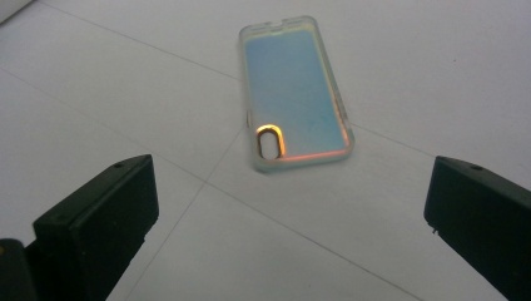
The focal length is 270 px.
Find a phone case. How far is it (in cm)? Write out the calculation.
Pixel: (294, 94)
Edges: (244, 100), (336, 85)
Span in pixels = sqrt((336 - 244)^2 + (100 - 85)^2) = 93 px
Actual span ≈ 7.8 cm
Depth = focal length * actual span / span in pixels = 270 * 7.8 / 93 = 22.6 cm
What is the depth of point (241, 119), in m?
0.22
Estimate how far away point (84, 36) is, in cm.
29.1
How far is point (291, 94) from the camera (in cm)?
23.0
